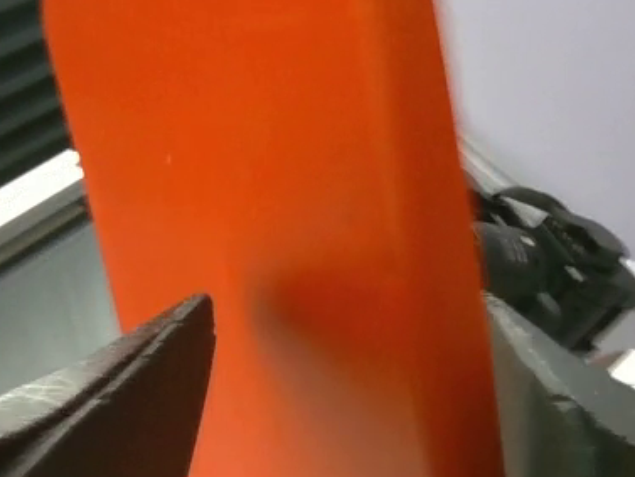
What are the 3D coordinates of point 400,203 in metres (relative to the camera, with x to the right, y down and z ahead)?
(0.013, -0.006, 0.107)

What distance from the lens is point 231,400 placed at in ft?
0.61

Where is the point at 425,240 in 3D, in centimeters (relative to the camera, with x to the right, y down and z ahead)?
(1.8, 0.0, 10.9)

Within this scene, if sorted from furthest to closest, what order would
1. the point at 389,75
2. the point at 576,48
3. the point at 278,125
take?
1. the point at 576,48
2. the point at 278,125
3. the point at 389,75

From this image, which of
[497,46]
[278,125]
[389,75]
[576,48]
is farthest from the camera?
[497,46]

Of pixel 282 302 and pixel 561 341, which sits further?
pixel 561 341

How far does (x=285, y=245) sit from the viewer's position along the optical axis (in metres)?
0.14

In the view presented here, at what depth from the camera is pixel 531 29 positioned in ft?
2.47

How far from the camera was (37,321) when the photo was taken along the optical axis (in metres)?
4.30

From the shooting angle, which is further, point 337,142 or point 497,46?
point 497,46

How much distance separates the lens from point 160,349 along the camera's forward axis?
0.11 metres

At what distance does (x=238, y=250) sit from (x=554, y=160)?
28.07 inches

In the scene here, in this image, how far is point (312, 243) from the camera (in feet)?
0.43

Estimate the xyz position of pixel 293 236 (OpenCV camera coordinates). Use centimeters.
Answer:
(-0.5, 0.0, 13.6)

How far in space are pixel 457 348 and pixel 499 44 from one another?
0.75 metres

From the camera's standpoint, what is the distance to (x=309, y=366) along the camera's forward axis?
14.2cm

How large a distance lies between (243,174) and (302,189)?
0.077ft

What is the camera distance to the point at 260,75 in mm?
133

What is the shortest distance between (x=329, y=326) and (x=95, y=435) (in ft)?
0.18

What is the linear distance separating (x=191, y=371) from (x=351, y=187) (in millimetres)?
44

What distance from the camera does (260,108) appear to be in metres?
0.14

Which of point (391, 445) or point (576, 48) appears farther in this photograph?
point (576, 48)

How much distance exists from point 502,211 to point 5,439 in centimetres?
34.7
